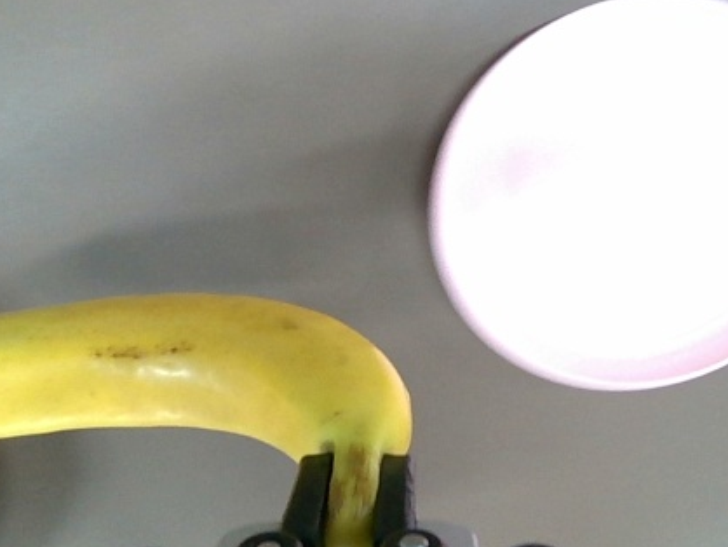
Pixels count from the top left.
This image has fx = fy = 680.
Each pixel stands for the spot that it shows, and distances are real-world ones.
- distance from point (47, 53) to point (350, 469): 0.294 metres
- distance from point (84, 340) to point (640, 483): 0.348 metres
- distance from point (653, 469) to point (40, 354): 0.354 metres
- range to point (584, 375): 0.356 metres
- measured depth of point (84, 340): 0.183 metres
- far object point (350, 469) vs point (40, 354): point (40, 354)
